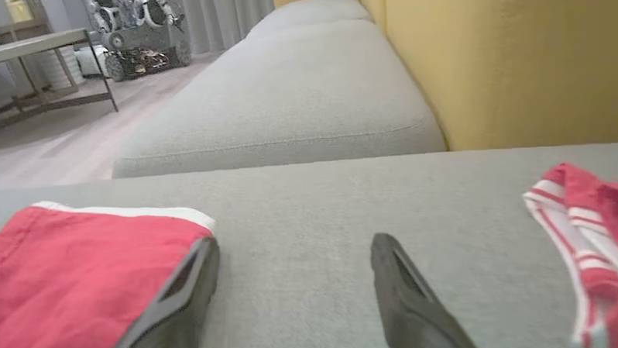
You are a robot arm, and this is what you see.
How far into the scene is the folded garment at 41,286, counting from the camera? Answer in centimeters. 20.4 centimeters.
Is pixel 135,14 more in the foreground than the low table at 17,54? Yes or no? No.
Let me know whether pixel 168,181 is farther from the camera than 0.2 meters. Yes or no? Yes.
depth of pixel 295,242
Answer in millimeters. 274 millimeters.
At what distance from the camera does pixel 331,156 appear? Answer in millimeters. 587 millimeters.
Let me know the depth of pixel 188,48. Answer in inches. 132.1 inches.
